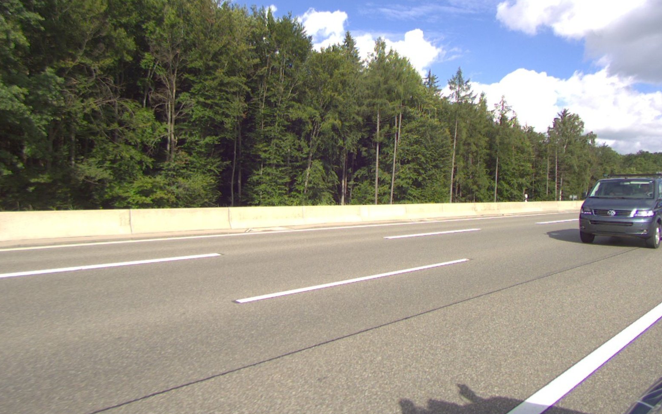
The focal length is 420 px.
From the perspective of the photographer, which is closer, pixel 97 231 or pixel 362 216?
pixel 97 231

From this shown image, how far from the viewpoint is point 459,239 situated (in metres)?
13.3

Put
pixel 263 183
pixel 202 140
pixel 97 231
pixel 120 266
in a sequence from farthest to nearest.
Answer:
pixel 263 183 > pixel 202 140 > pixel 97 231 > pixel 120 266

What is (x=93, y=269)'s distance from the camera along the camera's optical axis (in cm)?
764

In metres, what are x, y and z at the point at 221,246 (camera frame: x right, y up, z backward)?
(-2.85, -0.99, -10.90)

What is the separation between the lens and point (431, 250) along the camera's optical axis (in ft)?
35.3

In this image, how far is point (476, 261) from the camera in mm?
9120

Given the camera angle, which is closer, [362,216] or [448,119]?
[362,216]

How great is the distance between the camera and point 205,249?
10.3 metres

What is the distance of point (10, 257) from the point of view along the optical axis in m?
8.71

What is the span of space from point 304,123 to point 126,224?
4249cm

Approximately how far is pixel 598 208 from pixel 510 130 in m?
72.5

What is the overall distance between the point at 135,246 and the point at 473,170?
76.6m

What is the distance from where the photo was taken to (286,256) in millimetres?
9413

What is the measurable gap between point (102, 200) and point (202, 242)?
25697 millimetres

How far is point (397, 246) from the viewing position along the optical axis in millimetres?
11456

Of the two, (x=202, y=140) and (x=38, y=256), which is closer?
(x=38, y=256)

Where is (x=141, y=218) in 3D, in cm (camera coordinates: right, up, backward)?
(-606, -37, -1328)

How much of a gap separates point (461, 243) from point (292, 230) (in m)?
5.87

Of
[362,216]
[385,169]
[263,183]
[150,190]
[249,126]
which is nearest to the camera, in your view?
[362,216]

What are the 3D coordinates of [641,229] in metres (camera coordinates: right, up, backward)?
(8.54, -0.59, -12.23)

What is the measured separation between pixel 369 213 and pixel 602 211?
9.83m

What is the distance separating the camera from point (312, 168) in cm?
5135
